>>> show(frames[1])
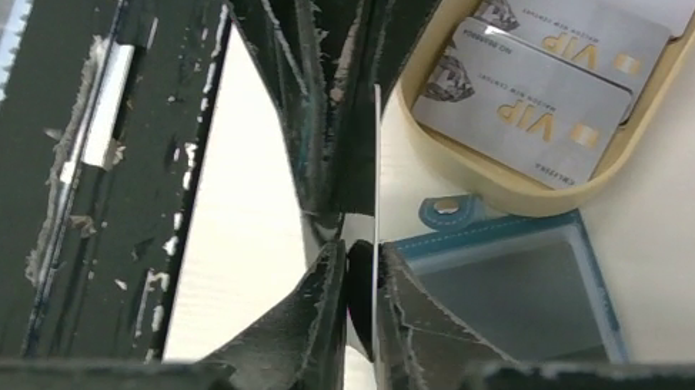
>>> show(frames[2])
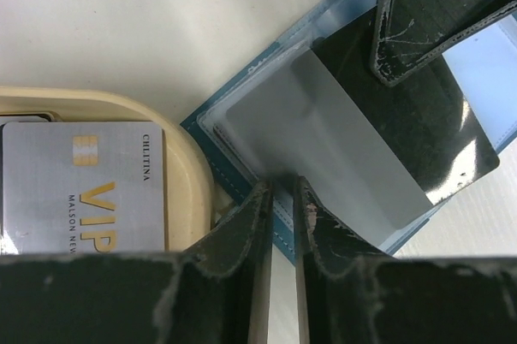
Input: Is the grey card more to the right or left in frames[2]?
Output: Left.
